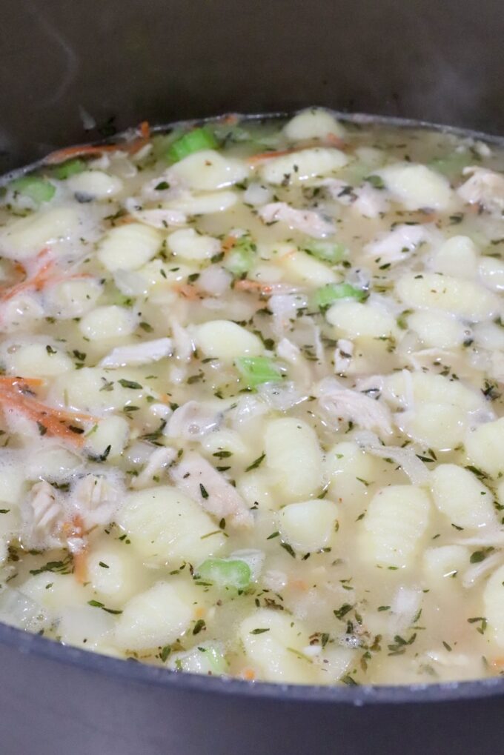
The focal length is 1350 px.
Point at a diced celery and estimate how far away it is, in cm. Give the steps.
Position in the image: (200, 660)
Endpoints: (167, 662), (224, 659)
Apparent span = sqrt((224 - 167)**2 + (662 - 659)**2) = 57 px
True span ~ 1.6 cm
Depth = focal length * true span / apparent span = 1350 * 1.6 / 57 = 37.9 cm
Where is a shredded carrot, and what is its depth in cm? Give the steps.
Position in the image: (101, 148)
Endpoints: (44, 160), (150, 136)
Apparent span = sqrt((150 - 44)**2 + (160 - 136)**2) = 109 px
True span ~ 4.6 cm
Depth = focal length * true span / apparent span = 1350 * 4.6 / 109 = 57.0 cm
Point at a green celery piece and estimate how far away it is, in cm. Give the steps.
Position in the image: (225, 573)
Endpoints: (197, 569), (250, 576)
Apparent span = sqrt((250 - 197)**2 + (576 - 569)**2) = 53 px
True span ~ 1.6 cm
Depth = focal length * true span / apparent span = 1350 * 1.6 / 53 = 40.8 cm
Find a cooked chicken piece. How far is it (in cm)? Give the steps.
Position in the image: (210, 490)
Endpoints: (180, 463), (250, 525)
Apparent span = sqrt((250 - 180)**2 + (525 - 463)**2) = 94 px
True span ~ 2.9 cm
Depth = focal length * true span / apparent span = 1350 * 2.9 / 94 = 41.6 cm
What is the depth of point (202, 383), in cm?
45.5
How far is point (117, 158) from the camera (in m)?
0.58
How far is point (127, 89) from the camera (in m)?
0.57
